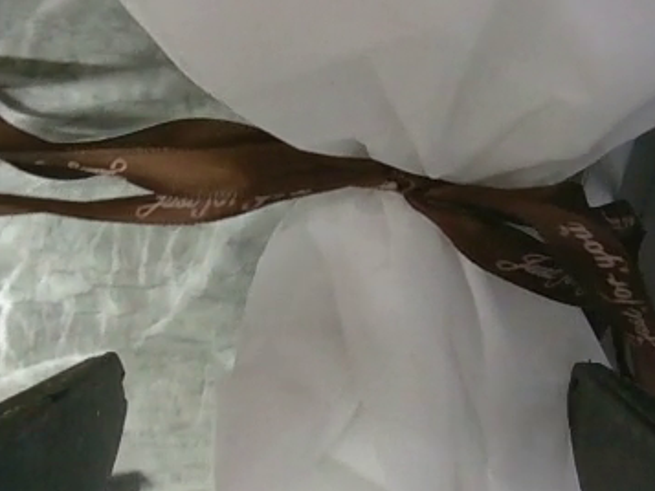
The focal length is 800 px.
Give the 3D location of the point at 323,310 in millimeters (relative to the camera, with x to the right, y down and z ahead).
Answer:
(0, 12, 142)

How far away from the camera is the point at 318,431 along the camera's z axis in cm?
14.2

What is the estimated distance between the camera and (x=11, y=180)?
0.182m

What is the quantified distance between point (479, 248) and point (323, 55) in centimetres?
4.3

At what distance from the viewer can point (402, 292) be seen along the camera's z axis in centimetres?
13.0

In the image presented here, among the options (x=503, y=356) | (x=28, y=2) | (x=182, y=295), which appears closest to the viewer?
(x=503, y=356)

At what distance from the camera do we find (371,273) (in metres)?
0.132

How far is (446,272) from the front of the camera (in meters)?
0.131

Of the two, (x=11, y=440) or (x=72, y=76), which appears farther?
(x=72, y=76)

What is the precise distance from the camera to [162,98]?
17.1 cm

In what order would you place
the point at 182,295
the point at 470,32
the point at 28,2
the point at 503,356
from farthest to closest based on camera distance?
the point at 182,295, the point at 28,2, the point at 503,356, the point at 470,32

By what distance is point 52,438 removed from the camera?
0.395 ft

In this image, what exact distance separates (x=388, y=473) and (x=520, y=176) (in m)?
0.053

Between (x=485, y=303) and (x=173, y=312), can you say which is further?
(x=173, y=312)

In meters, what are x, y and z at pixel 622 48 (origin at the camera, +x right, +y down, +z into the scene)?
(0.039, -0.026, 0.104)

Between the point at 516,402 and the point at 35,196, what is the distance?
11.5cm

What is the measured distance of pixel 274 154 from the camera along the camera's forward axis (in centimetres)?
14.3

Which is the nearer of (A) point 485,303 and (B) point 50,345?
(A) point 485,303

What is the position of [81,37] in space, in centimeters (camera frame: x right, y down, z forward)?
(-5.0, -4.2, 16.7)

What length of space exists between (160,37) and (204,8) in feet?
0.037

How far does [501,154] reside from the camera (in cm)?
12.1

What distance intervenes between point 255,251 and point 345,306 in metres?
0.057

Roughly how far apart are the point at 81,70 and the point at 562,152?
0.102m
